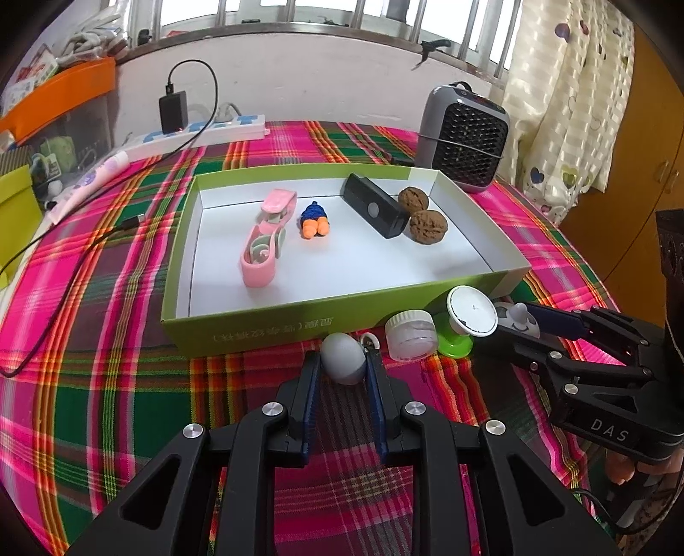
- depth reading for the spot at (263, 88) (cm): 40
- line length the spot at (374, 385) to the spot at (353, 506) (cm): 6
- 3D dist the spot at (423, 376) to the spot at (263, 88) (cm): 57
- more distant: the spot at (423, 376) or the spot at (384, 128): spot at (384, 128)
